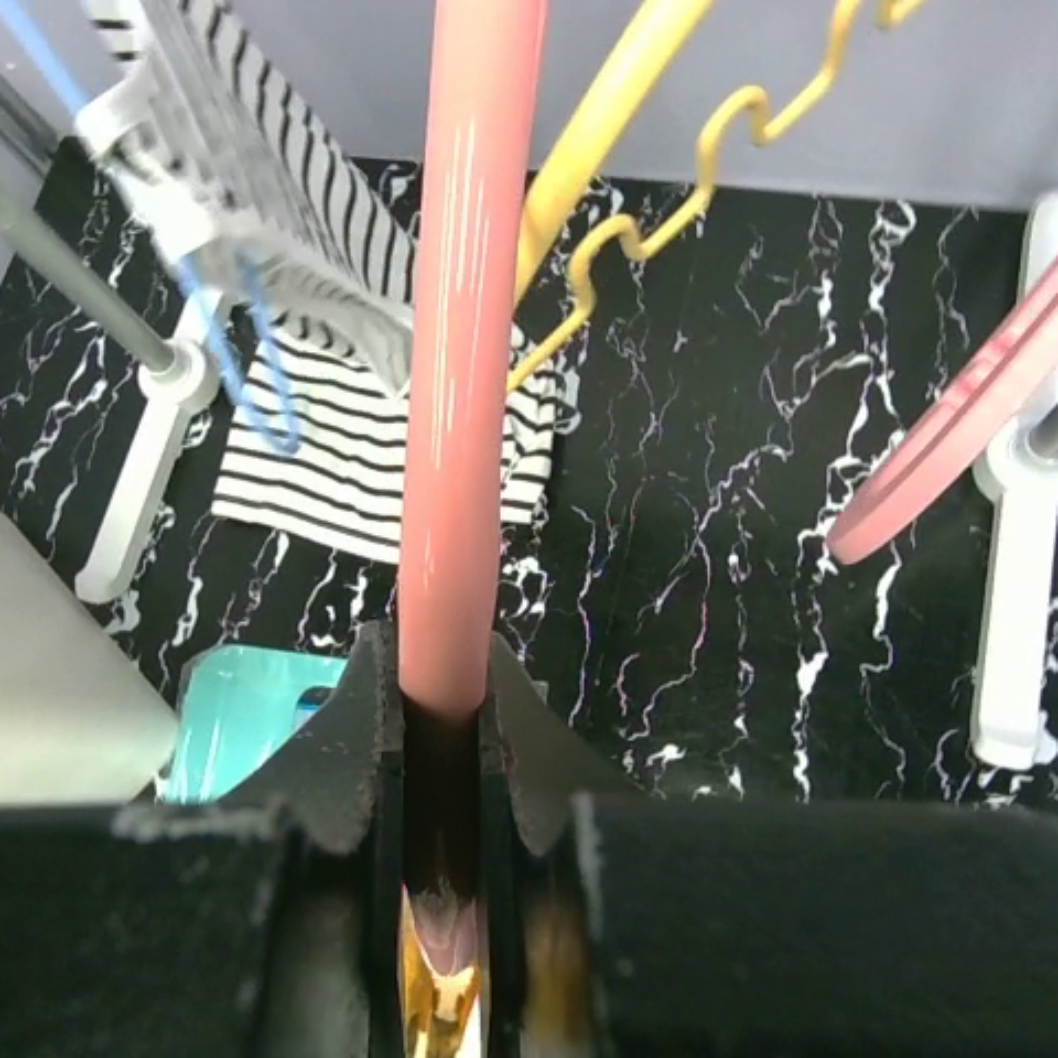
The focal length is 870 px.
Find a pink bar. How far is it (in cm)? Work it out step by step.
Position in the image: (488, 42)
Endpoints: (412, 352), (507, 359)
Size in pixels = √((507 − 412)² + (359 − 352)²) = 95 px
Real size ≈ 1.0 cm
Depth = focal length × real size ÷ size in pixels = 870 × 1.0 ÷ 95 = 9.2 cm
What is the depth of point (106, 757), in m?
0.54
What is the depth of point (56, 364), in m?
0.73
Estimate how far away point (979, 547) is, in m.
0.53
